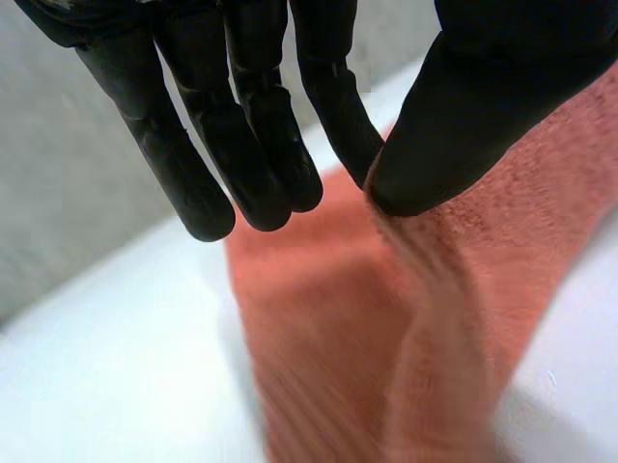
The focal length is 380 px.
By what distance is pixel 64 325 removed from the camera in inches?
18.80

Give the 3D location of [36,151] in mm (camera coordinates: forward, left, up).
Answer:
(557, 406, 123)

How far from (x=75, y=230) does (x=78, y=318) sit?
195mm

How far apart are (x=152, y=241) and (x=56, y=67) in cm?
28.7

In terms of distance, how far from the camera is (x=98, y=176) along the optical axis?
594 mm

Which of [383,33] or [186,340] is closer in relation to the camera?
[186,340]

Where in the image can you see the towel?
(406, 338)

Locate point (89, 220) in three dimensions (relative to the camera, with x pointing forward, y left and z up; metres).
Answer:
(0.605, 0.355, 0.023)

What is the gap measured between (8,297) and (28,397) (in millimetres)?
322

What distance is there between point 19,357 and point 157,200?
290 mm

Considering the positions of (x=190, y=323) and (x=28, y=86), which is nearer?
(x=190, y=323)

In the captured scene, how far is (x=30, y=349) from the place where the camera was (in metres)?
0.465

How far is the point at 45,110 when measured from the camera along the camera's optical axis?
1.801ft

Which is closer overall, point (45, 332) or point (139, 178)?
point (45, 332)

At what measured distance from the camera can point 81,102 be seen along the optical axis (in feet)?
1.846

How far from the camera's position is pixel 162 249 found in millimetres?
550

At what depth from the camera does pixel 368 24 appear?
696mm

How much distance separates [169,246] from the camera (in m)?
0.548
